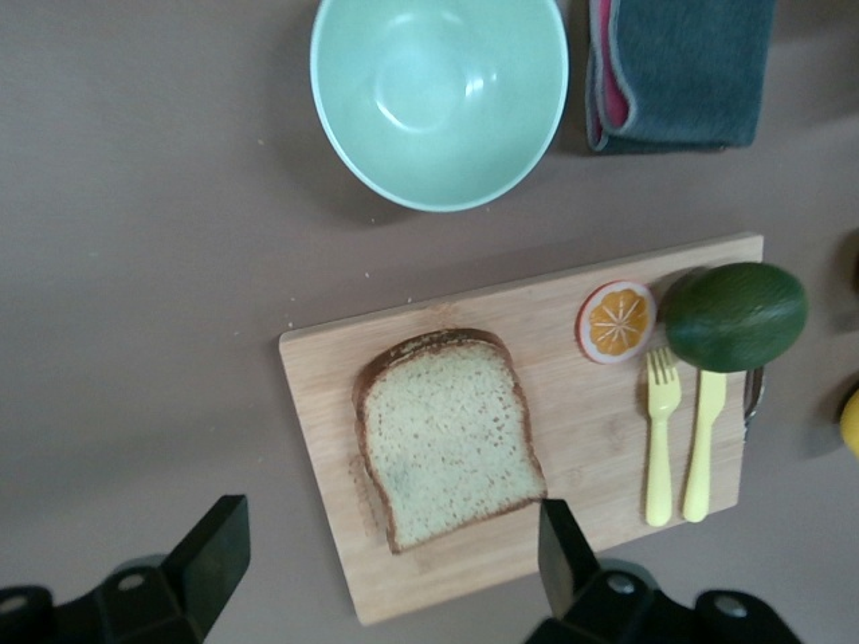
The alignment correction needed for the orange slice in the gripper's own frame is 13.4 cm to the right and 3.9 cm up.
In the comparison of the avocado and the folded dark cloth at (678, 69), the gripper's nearest is the avocado.
Per the wrist feed, pointing the jaws at the mint bowl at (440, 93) needs a move up.
